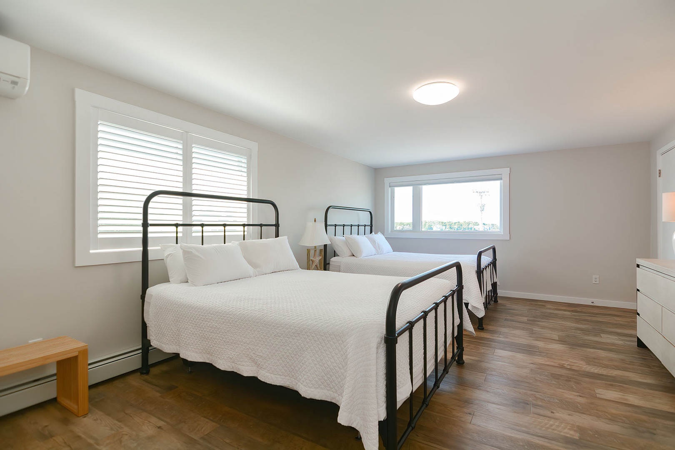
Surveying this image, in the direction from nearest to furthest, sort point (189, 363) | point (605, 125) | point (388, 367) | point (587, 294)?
point (388, 367) → point (189, 363) → point (605, 125) → point (587, 294)

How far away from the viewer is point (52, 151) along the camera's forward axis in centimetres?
222

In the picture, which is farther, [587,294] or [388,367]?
[587,294]

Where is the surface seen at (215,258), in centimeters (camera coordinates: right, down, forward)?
(-96, 26, 262)

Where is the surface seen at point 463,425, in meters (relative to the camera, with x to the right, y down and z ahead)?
(0.70, 1.12, 1.87)

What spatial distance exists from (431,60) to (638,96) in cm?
199

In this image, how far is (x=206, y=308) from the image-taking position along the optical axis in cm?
206

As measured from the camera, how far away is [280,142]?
4125 mm

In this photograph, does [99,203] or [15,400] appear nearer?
[15,400]

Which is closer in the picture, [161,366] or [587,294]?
[161,366]

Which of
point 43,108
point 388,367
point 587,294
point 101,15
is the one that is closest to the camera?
point 388,367

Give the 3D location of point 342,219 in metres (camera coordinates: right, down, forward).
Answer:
(0.08, -0.08, 5.37)

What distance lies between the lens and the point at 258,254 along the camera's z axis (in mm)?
3082

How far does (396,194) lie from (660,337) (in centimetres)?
427

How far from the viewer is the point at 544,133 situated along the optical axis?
157 inches

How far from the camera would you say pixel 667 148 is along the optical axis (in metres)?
3.74

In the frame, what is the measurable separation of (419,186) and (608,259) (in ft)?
9.60

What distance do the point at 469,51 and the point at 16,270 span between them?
10.4ft

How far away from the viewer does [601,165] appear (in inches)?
183

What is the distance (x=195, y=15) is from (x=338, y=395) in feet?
6.85

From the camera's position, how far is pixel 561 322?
3.83m

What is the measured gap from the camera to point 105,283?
250 cm

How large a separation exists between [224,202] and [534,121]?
3.38m
